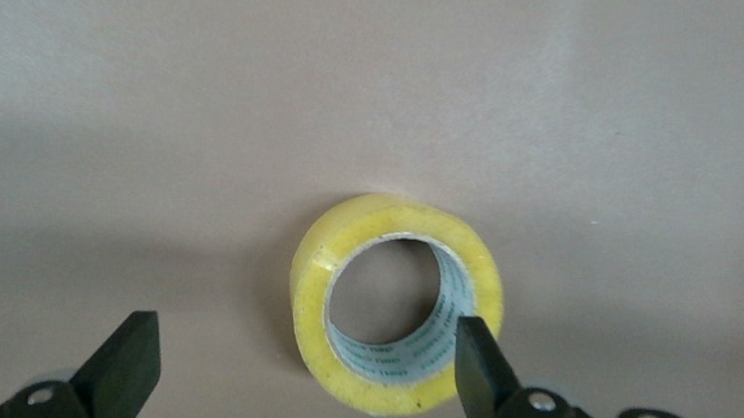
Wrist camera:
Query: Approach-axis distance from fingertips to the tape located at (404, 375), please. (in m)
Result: 0.102
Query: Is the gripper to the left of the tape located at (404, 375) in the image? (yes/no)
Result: Yes
